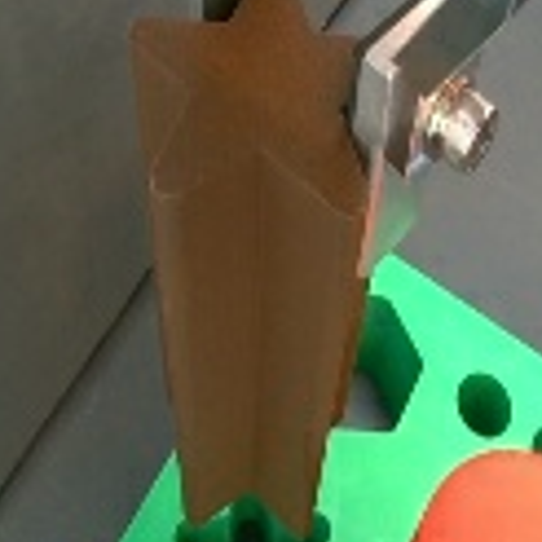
Question: From this vantage point, how far off is the surface at (293, 372)? Give it in mm.
Answer: 149

Question: From this vantage point, how far off is the surface at (500, 473)? Give it in mm.
Answer: 154

Question: From this vantage point, how far off is the surface at (363, 456)? Give it in mm.
Answer: 262

Question: From this vantage point, how far off is the surface at (204, 416)? Give it in mm.
Answer: 159

